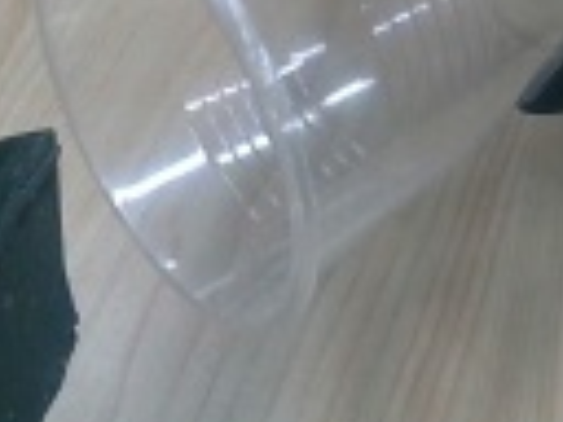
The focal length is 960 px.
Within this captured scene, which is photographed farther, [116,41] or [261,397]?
[261,397]

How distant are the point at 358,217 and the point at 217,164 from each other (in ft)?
0.11

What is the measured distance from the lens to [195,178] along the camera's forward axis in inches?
6.40

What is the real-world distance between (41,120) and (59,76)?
0.14 m

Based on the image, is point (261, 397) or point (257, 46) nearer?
point (257, 46)

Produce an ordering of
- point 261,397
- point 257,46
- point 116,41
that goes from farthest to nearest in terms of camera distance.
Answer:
1. point 261,397
2. point 116,41
3. point 257,46

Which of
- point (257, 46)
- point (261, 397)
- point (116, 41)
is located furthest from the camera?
point (261, 397)

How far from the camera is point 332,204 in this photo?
0.13m

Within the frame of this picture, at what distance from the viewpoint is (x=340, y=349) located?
239 mm

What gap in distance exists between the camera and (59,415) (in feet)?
0.76

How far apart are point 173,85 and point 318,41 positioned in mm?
50

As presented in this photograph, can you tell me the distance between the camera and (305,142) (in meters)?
0.12

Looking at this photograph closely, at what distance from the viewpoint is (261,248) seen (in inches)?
5.96

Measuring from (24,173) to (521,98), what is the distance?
97mm

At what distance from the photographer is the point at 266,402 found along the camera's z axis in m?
0.23

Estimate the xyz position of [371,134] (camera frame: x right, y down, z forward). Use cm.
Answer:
(1.2, -1.0, 12.9)

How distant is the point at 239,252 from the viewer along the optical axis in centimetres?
15.4

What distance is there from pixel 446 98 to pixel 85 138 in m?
0.06

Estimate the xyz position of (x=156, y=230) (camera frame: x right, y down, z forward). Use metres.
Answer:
(-0.021, 0.003, 0.161)

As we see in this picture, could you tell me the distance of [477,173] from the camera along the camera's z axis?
0.900 ft

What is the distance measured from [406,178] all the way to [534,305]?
11.6 centimetres

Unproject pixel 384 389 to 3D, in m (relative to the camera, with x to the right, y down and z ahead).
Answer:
(0.025, 0.043, 0.232)
